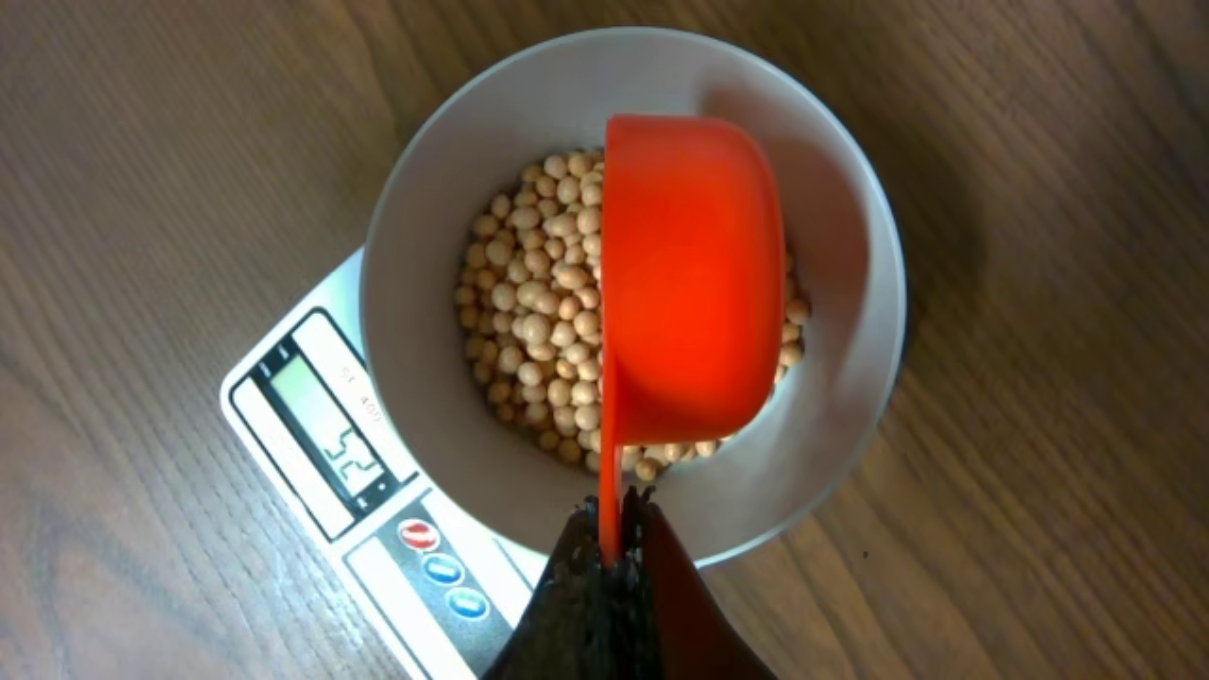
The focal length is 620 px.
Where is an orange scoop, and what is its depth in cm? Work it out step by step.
Position in the image: (690, 227)
Opposite edges: (602, 339), (778, 341)
Apparent size = sqrt((778 - 602)^2 + (341 - 339)^2) = 176 px
True size: about 2.6 cm
Depth = focal length * true size / apparent size = 620 * 2.6 / 176 = 9.2 cm
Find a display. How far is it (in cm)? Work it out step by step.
Position in the image: (346, 452)
Opposite edges: (283, 366), (368, 484)
Apparent size = sqrt((368 - 283)^2 + (484 - 366)^2) = 145 px
True size: about 5.2 cm
Depth = focal length * true size / apparent size = 620 * 5.2 / 145 = 22.2 cm
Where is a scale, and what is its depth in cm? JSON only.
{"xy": [439, 578], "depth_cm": 21.0}
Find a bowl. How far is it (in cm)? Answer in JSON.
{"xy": [535, 106], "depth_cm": 14.9}
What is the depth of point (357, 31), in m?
0.229
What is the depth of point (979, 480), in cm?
20.4
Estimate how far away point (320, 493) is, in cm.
21.8
